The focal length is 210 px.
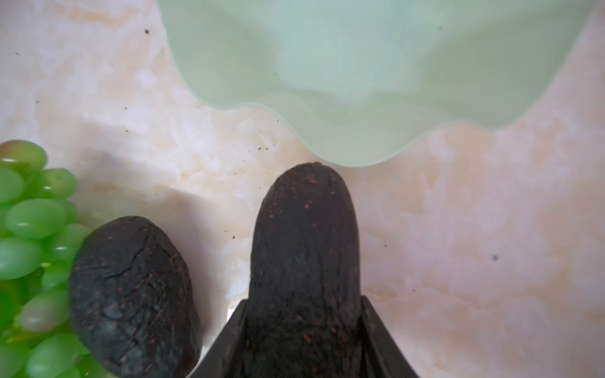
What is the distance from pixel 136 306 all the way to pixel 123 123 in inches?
5.11

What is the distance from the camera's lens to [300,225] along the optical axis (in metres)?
0.075

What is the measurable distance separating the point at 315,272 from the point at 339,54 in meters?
0.150

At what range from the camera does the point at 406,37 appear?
6.16 inches

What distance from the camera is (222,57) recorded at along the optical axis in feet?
0.379

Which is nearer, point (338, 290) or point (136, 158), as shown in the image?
point (338, 290)

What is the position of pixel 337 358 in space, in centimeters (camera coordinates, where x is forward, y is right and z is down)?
(6.3, 1.1, 4.7)

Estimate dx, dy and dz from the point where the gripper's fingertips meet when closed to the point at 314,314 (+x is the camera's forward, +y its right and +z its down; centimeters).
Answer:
(-2.9, 0.5, -1.4)

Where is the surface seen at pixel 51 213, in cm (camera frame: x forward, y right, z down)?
(10.7, -12.6, 1.2)

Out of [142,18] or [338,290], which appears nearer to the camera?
[338,290]

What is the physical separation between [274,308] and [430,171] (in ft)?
0.455

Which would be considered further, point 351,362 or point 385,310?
point 385,310

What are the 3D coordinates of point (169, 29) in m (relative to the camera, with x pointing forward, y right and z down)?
(0.097, -0.060, -0.069)

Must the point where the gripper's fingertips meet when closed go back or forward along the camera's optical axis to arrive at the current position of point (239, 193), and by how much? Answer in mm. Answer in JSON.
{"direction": "forward", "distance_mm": 60}

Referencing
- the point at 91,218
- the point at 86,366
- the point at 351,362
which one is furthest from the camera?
the point at 91,218

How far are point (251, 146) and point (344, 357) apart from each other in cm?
13.1

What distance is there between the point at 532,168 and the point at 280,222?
18.7cm

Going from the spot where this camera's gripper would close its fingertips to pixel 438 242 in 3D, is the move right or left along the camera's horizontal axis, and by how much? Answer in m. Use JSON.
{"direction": "right", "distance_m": 0.096}

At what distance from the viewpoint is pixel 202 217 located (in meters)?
0.153

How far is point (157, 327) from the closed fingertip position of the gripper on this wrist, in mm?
74

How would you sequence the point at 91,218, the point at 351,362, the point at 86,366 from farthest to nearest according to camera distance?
the point at 91,218
the point at 86,366
the point at 351,362

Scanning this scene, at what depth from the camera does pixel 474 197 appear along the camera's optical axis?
14.8 centimetres

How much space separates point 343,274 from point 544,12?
0.145 m

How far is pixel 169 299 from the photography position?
4.47 inches

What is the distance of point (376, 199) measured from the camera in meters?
0.150

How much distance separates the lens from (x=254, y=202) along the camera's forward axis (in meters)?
0.153

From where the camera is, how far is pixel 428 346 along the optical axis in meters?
0.139
